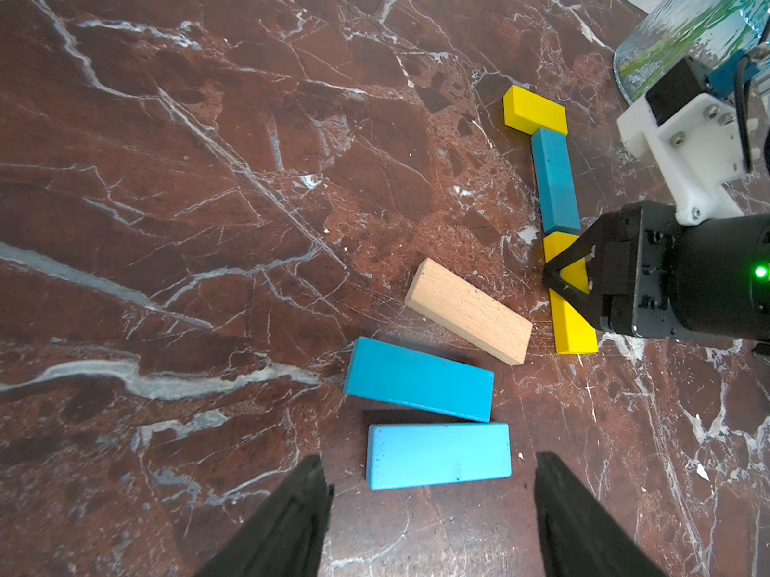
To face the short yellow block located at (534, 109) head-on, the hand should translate 9.5 cm to the right and 9.1 cm up.
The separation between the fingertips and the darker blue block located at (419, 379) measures 9.3 cm.
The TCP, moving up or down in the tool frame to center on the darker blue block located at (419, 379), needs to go 4.1 cm down.
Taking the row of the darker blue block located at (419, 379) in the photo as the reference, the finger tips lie below it.
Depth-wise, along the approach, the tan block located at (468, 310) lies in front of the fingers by 12.1 cm.
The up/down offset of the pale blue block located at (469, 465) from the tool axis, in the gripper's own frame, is 8.3 cm down.
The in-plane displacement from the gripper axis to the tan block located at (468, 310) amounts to 2.6 cm to the right and 2.1 cm down.
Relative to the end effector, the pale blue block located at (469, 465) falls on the right.
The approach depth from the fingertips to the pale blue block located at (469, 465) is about 6.2 cm.
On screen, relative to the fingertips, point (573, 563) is lower.
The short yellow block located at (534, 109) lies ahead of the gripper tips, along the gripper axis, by 26.3 cm.
